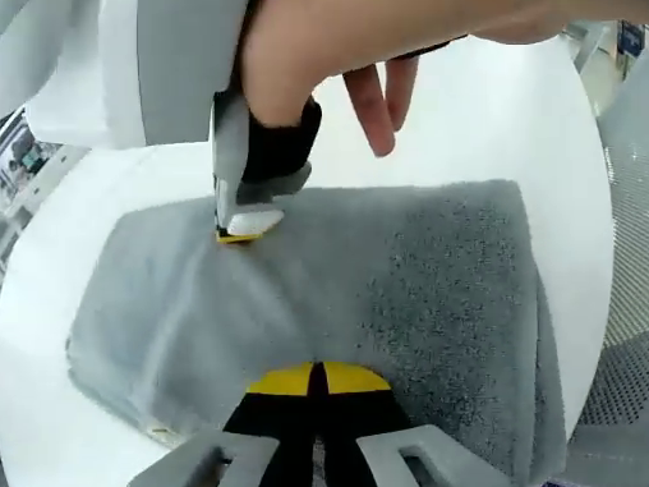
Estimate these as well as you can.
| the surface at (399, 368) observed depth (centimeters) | 10.4 |
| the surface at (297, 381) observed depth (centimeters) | 8.7 |
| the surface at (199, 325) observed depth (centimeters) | 13.6 |
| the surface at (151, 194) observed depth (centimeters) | 26.6 |
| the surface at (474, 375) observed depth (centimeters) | 9.4 |
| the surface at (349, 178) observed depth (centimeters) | 19.9 |
